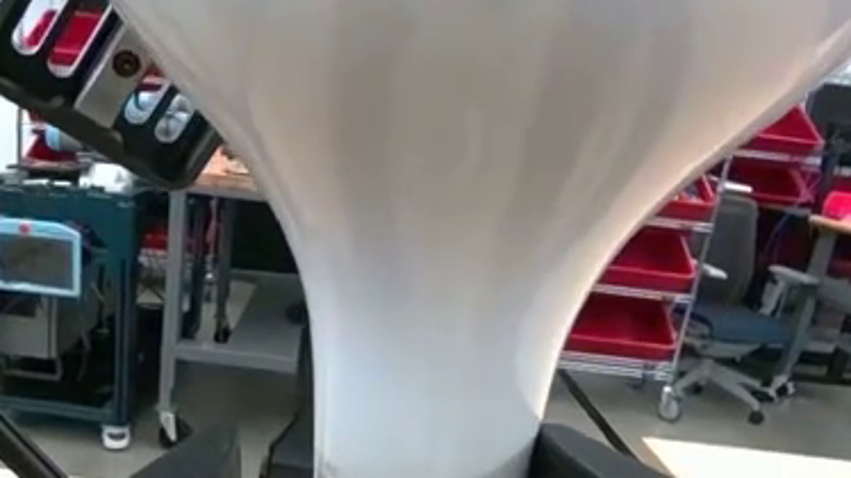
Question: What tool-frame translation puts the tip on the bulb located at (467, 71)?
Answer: 4 mm to the right; 54 mm up; 21 mm back

